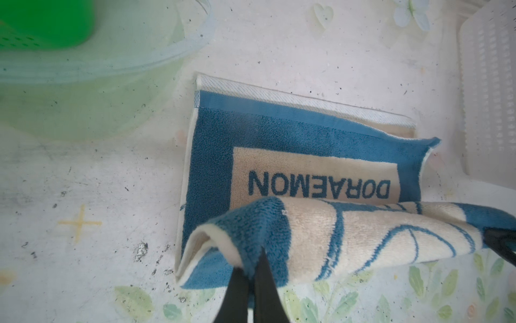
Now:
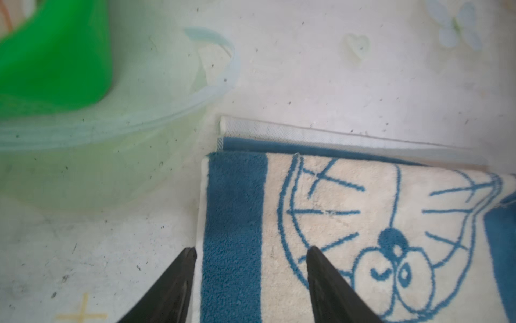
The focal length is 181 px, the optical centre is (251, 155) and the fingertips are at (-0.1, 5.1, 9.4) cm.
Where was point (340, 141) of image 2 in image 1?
[300, 102]
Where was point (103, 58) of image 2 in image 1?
[87, 1]
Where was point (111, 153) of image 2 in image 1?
[97, 93]
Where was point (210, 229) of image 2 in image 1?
[194, 163]
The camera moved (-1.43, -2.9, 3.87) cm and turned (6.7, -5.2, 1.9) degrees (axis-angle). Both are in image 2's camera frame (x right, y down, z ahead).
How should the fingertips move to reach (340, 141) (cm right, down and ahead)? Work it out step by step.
Same point in image 1: (300, 102)
Lens distortion: small
With the camera's turn undone = (300, 102) rotated by (-6.7, 5.2, -1.9) degrees = (315, 121)
Shift in x = 315 - 340 = -25 px
Pixels from centre = 315 - 251 = 64 px
Depth = (focal length * move right - pixels from centre * move ahead) / shift = (181 * (-1.43) - 64 * 3.87) / (-25) = (-258.83 - 247.68) / (-25) = -506.51 / (-25) = 20.3 cm
Right of the camera = (x - centre x) * depth / focal length = (340 - 251) * 20.3 / 181 = 10.0 cm
Down from the camera = (y - centre y) * depth / focal length = (141 - 155) * 20.3 / 181 = -1.6 cm
Offset = (right, down, depth) - fingertips = (10.0, -1.6, 20.3) - (-0.1, 5.1, 9.4) = (10.1, -6.7, 10.9) cm
Is that point where the fingertips would close? no
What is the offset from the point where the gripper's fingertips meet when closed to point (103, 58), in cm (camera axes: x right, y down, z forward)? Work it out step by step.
Same point in image 1: (87, 1)
Lens distortion: small
With the camera's turn undone = (87, 1) rotated by (-6.7, 5.2, -1.9) degrees = (122, 47)
Shift in x = 122 - 103 = 19 px
Pixels from centre = 122 - 251 = -129 px
Depth = (focal length * move right - pixels from centre * move ahead) / shift = (181 * (-1.43) - (-129) * 3.87) / 19 = (-258.83 - (-499.23)) / 19 = 240.4 / 19 = 12.7 cm
Right of the camera ~ -10.4 cm
Down from the camera ~ -6.3 cm
Offset = (right, down, depth) - fingertips = (-10.4, -6.3, 12.7) - (-0.1, 5.1, 9.4) = (-10.3, -11.4, 3.3) cm
Is that point where the fingertips would close? no
